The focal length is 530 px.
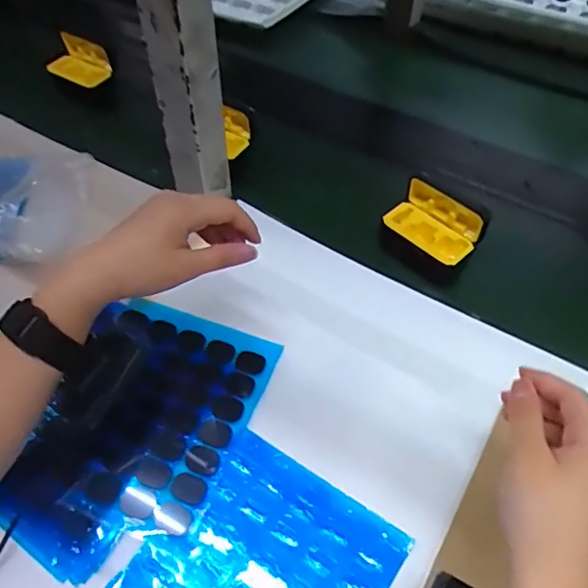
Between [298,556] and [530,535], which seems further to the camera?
[298,556]

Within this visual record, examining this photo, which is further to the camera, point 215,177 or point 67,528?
point 215,177

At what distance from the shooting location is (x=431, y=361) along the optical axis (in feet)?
1.464

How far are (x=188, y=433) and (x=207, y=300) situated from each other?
13.8 centimetres

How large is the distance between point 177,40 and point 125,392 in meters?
0.269

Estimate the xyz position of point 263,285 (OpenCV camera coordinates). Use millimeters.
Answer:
(-29, -8, 496)

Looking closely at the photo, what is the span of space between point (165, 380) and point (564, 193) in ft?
1.629

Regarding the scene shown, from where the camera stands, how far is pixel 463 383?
431 mm

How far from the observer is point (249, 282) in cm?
49.8

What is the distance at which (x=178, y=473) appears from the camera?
1.256ft

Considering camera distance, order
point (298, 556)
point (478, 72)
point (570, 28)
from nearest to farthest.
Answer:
point (298, 556), point (570, 28), point (478, 72)

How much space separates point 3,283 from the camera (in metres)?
0.533

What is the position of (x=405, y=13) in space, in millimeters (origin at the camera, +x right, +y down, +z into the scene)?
(155, -390, 761)

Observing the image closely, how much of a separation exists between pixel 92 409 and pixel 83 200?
0.317 metres

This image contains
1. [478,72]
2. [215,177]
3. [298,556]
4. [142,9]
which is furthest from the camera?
[478,72]

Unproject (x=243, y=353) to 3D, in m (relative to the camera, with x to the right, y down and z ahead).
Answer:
(-0.043, 0.051, 0.447)

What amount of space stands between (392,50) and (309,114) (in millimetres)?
253

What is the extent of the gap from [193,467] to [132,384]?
0.087 metres

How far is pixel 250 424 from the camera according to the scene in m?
0.412

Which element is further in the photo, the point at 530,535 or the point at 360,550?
the point at 360,550

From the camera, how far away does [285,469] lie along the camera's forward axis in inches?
15.43

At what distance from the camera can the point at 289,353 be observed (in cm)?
45.7

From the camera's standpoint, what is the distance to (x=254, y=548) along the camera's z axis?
35.9cm
